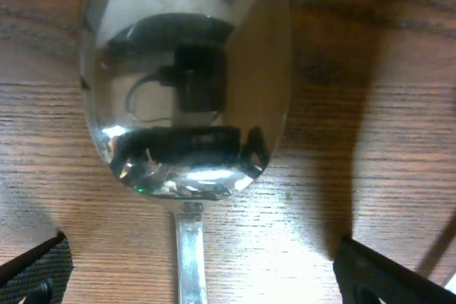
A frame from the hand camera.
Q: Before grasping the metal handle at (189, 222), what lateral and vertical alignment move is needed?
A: left 0.003 m, up 0.013 m
